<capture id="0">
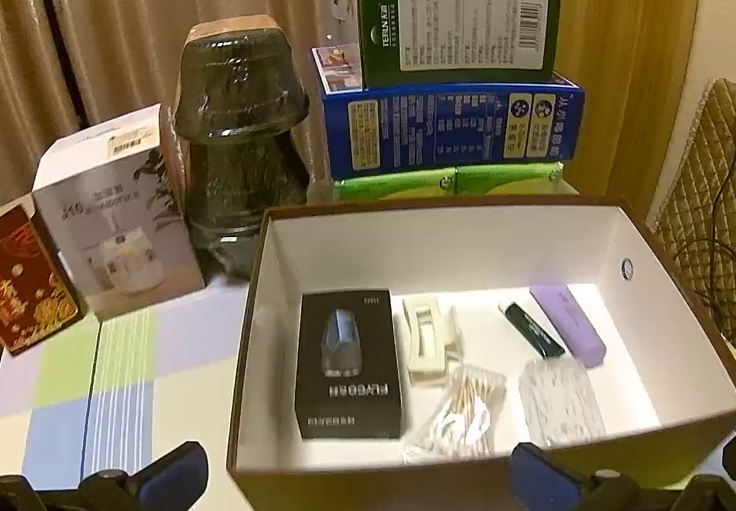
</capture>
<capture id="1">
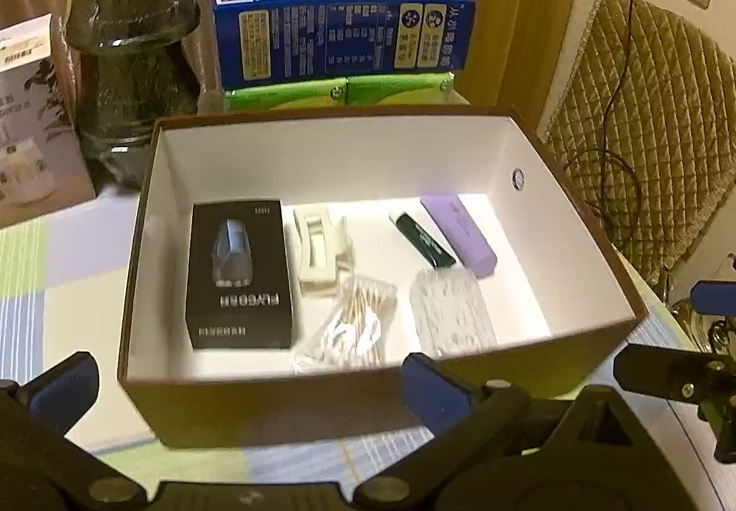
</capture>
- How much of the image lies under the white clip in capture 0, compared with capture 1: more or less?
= less
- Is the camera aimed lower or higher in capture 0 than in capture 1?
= higher
